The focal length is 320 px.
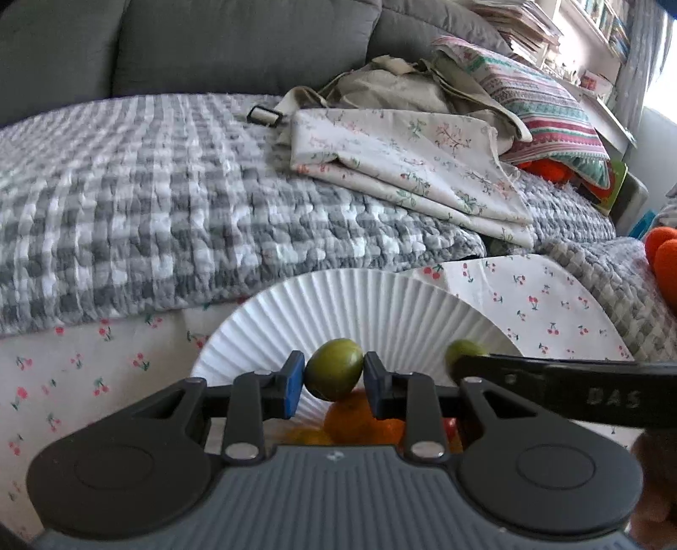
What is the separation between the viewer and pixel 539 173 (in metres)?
0.52

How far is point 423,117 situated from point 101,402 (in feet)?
1.61

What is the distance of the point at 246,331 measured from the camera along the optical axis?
0.552ft

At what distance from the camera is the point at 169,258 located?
0.20 m

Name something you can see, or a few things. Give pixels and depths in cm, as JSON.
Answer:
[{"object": "white fluted plate", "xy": [360, 308], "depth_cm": 20.8}]

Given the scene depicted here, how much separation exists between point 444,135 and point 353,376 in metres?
0.39

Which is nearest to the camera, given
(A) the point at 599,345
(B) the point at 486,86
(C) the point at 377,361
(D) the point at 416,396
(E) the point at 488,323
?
(D) the point at 416,396

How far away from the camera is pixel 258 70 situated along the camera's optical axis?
0.52 m

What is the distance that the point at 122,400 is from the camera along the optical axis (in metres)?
0.15

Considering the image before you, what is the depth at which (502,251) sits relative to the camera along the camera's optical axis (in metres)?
0.33

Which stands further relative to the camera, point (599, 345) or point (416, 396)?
point (599, 345)

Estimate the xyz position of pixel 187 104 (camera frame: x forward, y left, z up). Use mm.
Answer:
(440, 256, 311)

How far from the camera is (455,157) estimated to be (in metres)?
0.40

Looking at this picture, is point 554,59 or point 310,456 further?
point 554,59

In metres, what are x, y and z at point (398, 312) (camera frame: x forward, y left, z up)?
(0.213, -0.044, -0.020)

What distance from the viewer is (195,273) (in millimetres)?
205

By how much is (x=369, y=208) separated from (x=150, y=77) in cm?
56.3

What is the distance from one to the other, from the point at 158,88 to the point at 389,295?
2.034 feet
